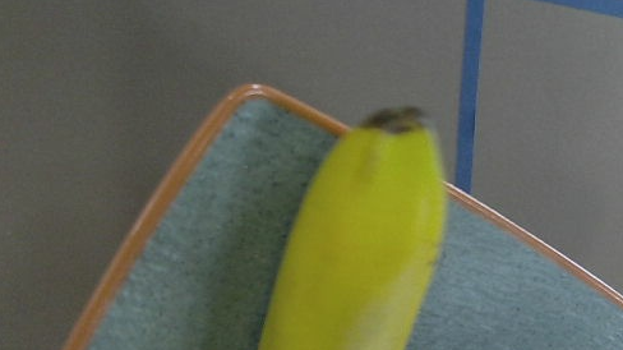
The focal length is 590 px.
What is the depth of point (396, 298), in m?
0.157
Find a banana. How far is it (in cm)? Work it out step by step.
Location: (364, 240)
Edges: (278, 271), (417, 315)
Size in pixels = √((417 - 278)² + (315 - 271)²) = 146 px
Real size ≈ 4.1 cm
Depth = focal length × real size / size in pixels = 590 × 4.1 / 146 = 16.6 cm
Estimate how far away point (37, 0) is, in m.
0.174
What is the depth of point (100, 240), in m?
0.192
